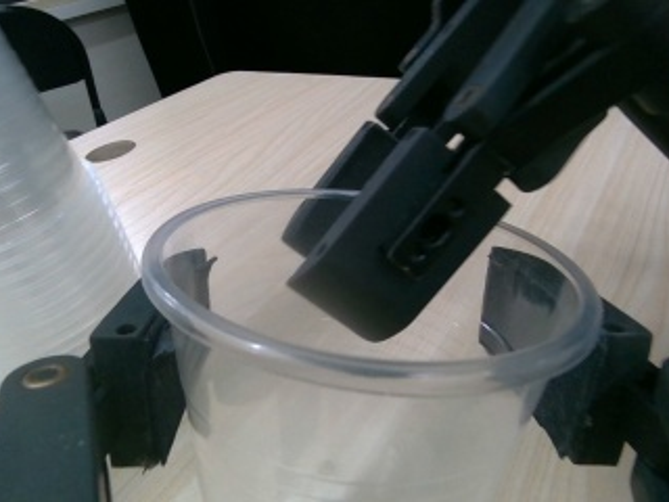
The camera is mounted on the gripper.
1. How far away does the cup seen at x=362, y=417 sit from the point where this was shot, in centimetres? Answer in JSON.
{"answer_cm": 5.9}
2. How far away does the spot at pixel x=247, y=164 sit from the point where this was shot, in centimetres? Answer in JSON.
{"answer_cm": 36.9}
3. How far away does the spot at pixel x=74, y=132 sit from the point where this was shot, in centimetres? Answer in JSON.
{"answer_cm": 124.0}
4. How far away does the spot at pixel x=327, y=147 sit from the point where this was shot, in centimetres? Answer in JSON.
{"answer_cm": 37.8}
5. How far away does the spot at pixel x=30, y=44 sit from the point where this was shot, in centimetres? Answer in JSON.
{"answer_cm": 85.2}
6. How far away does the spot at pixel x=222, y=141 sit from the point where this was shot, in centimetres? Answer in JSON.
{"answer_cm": 41.7}
